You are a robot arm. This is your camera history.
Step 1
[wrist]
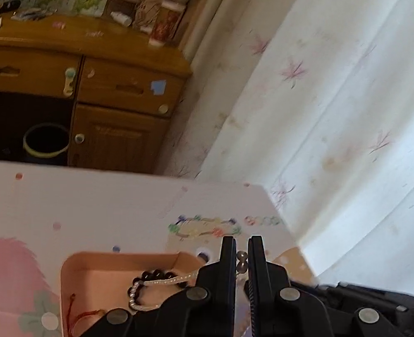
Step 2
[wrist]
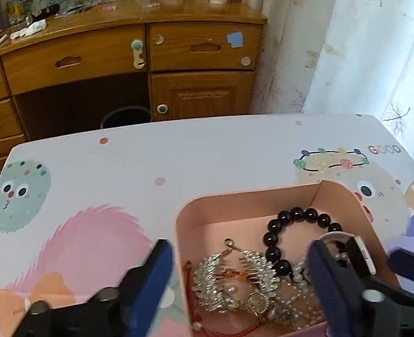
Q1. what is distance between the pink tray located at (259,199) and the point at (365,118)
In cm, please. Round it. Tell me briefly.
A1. Best guess: 35cm.

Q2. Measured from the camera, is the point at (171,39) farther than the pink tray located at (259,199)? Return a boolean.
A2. True

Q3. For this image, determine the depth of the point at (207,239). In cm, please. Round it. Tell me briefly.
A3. Approximately 24cm.

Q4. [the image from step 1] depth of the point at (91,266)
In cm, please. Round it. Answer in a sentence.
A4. The camera is 27cm from the point at (91,266).

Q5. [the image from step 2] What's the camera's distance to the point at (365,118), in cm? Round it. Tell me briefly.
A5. 43cm from the camera.

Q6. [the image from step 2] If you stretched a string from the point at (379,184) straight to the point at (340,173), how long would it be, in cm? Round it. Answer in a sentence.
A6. The distance is about 6cm.

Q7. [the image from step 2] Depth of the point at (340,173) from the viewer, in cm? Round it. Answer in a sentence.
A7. The camera is 31cm from the point at (340,173).

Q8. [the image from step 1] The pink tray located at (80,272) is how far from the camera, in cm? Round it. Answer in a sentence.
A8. I'd say 27cm.

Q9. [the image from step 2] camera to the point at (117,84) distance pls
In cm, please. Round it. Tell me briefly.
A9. 101cm from the camera.

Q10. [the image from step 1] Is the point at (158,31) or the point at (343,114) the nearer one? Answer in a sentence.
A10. Pretty sure it's the point at (343,114).

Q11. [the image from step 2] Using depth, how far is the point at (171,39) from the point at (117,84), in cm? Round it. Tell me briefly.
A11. Somewhere around 45cm.

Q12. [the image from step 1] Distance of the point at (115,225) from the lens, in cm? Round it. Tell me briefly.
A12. Looks like 35cm.

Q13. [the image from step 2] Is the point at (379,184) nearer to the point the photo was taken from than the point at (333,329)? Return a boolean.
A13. False

